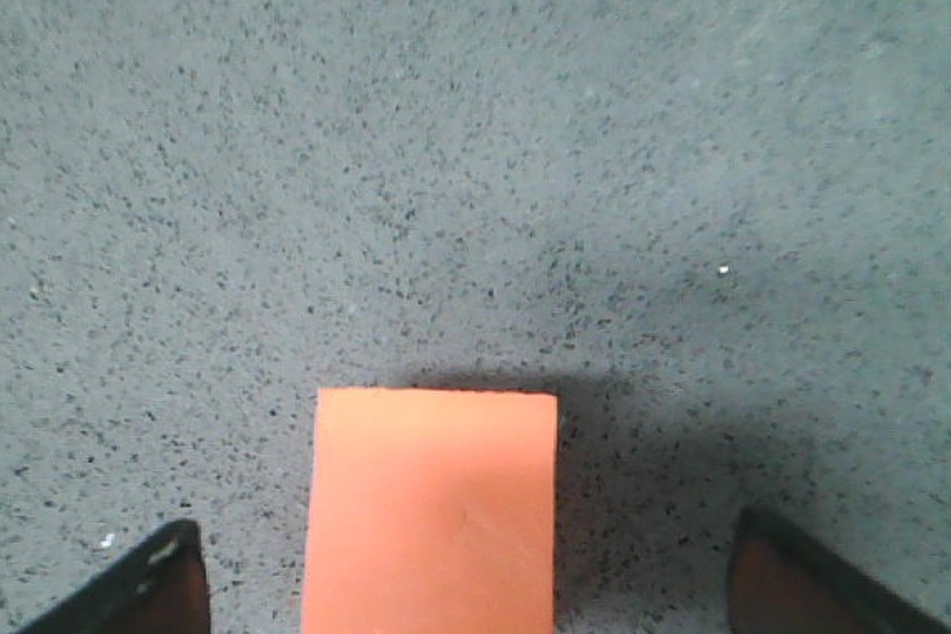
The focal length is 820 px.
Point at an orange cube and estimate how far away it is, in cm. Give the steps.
Location: (429, 541)
Edges: (310, 520), (552, 529)
Apparent size = √((552 - 310)² + (529 - 520)²) = 242 px
True size ≈ 5.7 cm
Distance = focal length × true size / apparent size = 820 × 5.7 / 242 = 19.3 cm
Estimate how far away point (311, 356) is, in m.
0.27
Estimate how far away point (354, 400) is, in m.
0.20
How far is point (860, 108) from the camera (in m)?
0.30
